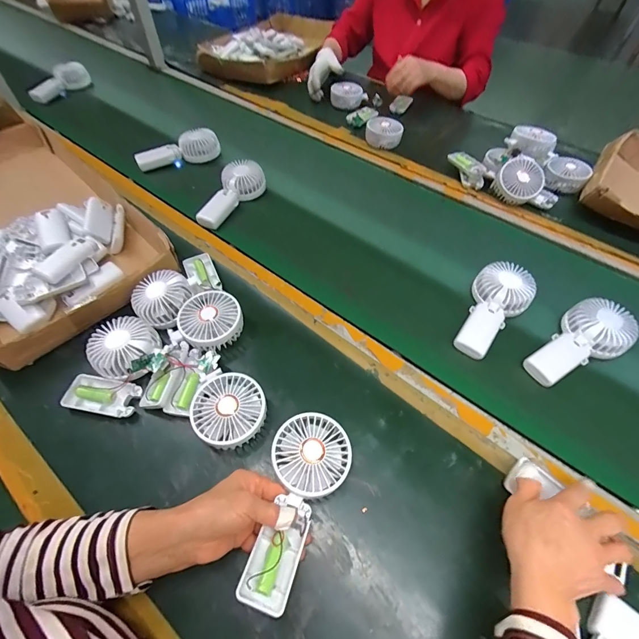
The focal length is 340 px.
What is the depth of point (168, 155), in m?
0.729
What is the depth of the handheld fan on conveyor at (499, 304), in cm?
51.9
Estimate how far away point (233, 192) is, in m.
0.658
